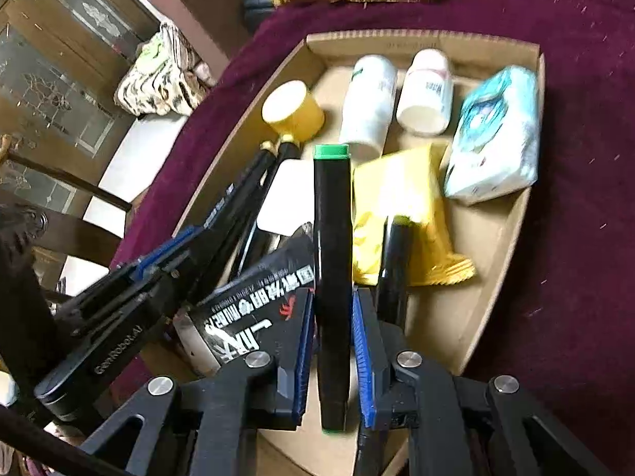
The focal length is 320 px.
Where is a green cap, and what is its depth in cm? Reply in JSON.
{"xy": [332, 152], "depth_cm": 13.2}
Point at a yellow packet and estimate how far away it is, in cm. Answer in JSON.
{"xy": [398, 201], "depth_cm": 16.0}
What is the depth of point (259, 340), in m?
0.151
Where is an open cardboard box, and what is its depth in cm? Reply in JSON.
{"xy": [516, 211], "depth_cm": 13.2}
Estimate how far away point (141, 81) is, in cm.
173.8
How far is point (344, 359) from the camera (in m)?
0.125
